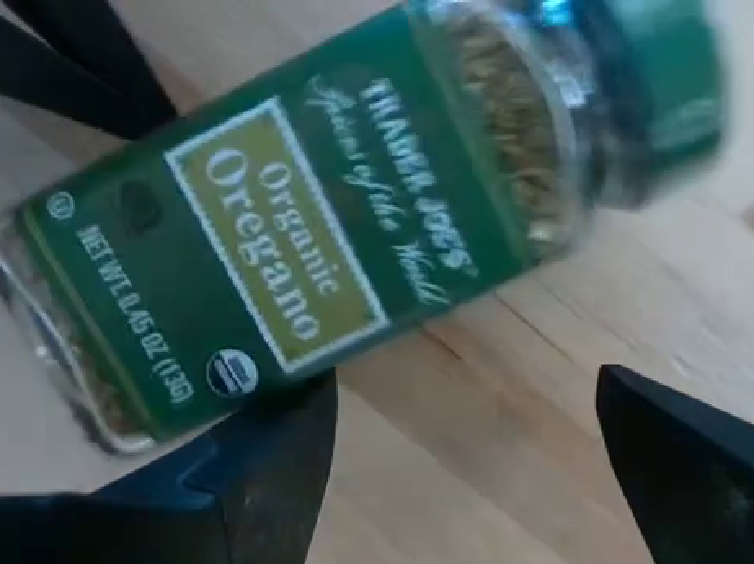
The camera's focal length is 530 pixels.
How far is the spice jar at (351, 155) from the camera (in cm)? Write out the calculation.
Actual size ≈ 4.2 cm
Edge pixels: (301, 57), (433, 314)
Size in pixels = sqrt((433 - 301)^2 + (314 - 57)^2) = 289 px
Depth = focal length * actual size / size in pixels = 530 * 4.2 / 289 = 7.7 cm
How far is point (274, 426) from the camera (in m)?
0.076
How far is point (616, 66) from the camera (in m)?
0.076
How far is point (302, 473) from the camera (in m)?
0.084
